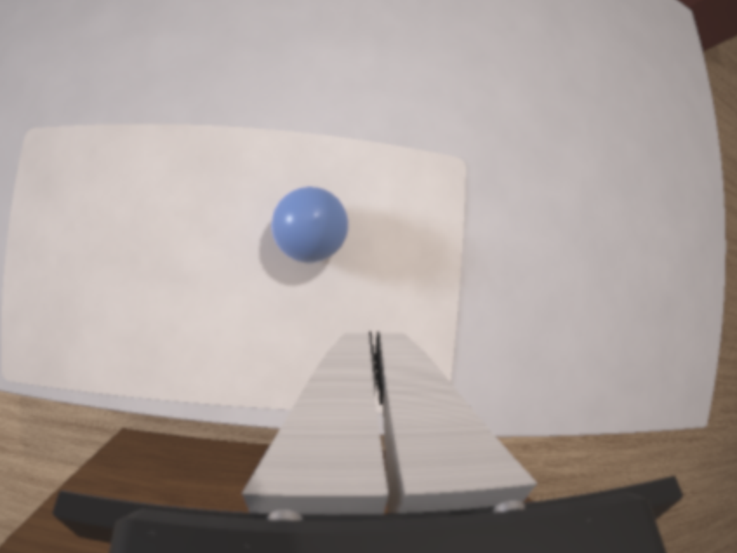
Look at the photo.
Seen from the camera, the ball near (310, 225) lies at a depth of 34 cm.
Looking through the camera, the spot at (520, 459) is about 141 cm away.
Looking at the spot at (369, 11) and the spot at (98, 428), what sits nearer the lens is the spot at (369, 11).
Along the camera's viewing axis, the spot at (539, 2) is 49 cm out.
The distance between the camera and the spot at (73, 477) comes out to 73 cm.
